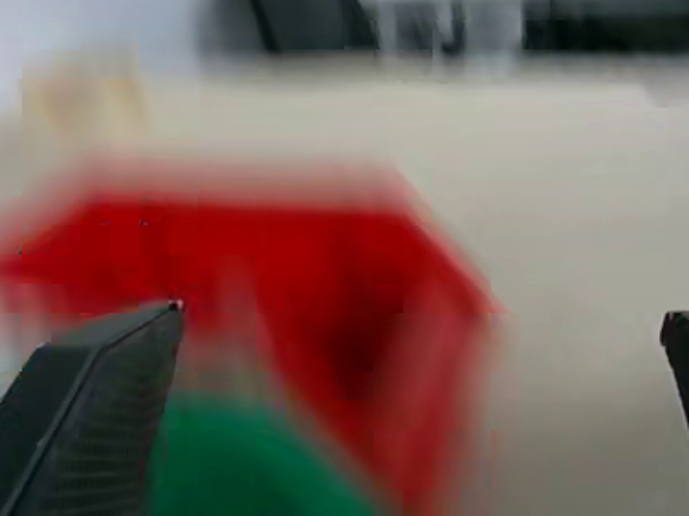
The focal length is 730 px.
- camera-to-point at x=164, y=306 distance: 9.8 centimeters
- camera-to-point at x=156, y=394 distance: 9.3 centimeters
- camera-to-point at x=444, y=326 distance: 25.1 centimeters
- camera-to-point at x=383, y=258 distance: 28.9 centimeters
